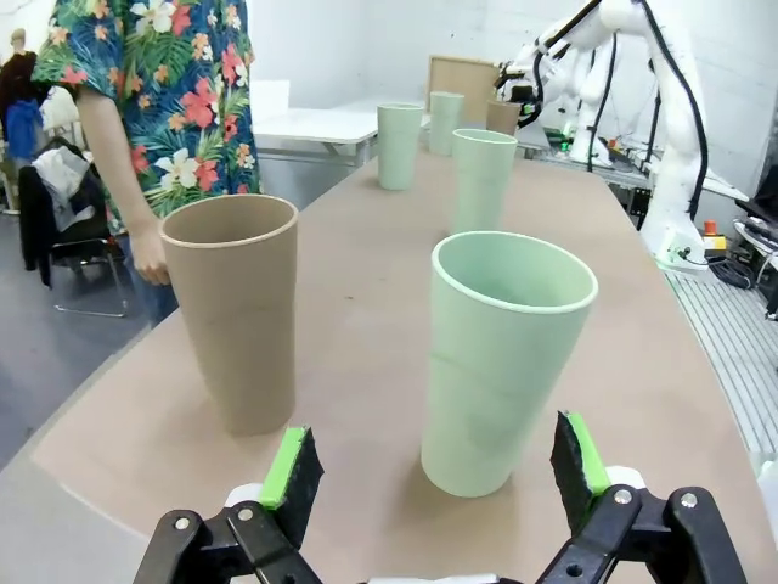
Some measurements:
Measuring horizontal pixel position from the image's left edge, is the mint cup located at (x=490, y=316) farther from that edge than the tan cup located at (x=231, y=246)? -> Yes
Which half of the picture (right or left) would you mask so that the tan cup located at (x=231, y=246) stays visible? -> Right
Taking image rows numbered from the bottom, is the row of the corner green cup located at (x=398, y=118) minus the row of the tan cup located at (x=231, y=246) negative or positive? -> Positive
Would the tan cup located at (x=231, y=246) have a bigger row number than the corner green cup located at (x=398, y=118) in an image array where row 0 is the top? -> Yes
